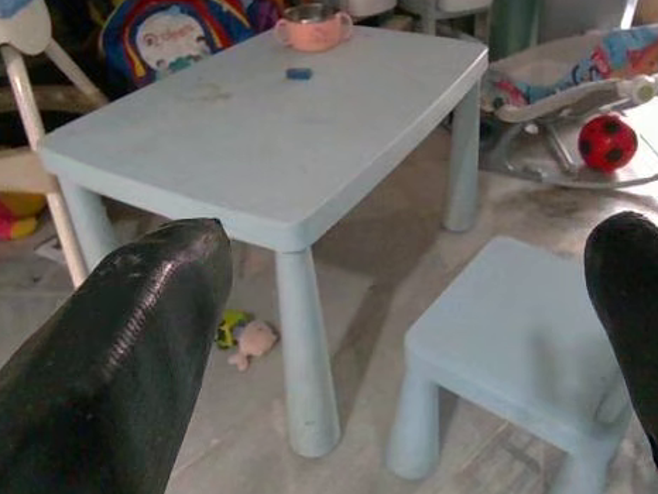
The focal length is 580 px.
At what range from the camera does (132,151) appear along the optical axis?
0.86 m

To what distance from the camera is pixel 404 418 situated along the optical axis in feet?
2.72

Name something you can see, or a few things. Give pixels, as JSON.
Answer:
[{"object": "matching stool", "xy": [513, 319]}]

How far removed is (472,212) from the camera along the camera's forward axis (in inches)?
49.30

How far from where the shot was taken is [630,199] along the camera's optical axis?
131.4 centimetres

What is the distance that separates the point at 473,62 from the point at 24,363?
1.08 meters

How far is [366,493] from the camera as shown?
87.0 cm

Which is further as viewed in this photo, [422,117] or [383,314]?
[383,314]

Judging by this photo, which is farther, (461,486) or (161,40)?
(161,40)

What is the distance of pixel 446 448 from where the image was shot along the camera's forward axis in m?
0.91

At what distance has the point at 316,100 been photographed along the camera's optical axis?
3.094ft

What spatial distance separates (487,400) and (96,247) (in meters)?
0.67

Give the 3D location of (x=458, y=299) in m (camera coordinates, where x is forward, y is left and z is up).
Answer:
(0.785, -0.178, -0.072)

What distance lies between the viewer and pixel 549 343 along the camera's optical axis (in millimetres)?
712

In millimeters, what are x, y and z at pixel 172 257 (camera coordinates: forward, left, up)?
(81, 21, -1)

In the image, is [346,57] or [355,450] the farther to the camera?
[346,57]

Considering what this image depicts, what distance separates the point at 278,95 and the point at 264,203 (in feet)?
1.02

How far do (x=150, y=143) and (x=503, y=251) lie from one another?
0.56 meters
